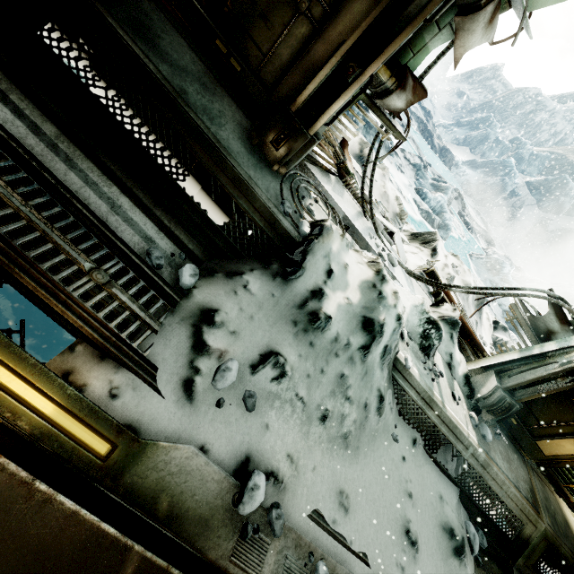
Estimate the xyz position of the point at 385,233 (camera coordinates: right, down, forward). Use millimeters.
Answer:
(1430, -777, 4180)

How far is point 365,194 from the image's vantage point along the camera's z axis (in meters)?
4.52

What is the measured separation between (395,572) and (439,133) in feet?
169

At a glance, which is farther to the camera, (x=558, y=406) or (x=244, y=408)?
(x=558, y=406)

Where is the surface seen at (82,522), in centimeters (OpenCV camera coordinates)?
(-86, 98, 120)

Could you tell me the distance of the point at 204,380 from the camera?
1723 millimetres

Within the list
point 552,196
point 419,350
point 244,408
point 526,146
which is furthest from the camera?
point 526,146

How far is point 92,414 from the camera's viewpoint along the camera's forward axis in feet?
4.39

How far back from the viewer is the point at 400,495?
2516 millimetres

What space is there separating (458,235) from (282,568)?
19.7 m

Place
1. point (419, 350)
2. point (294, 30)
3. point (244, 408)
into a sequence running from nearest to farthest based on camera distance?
1. point (244, 408)
2. point (294, 30)
3. point (419, 350)

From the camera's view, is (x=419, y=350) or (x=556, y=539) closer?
(x=419, y=350)

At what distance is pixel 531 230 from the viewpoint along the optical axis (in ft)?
125

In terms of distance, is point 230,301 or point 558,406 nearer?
point 230,301

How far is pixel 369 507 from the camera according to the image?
7.39 ft

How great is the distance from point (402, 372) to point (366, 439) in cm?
75

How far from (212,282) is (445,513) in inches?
123

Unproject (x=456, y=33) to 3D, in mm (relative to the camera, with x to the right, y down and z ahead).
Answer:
(1435, -2150, 2436)

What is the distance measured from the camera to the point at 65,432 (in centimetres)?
125

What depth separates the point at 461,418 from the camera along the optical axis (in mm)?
3184

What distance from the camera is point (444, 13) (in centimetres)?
237

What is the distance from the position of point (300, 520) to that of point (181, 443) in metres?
0.97

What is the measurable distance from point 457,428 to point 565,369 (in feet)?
4.22
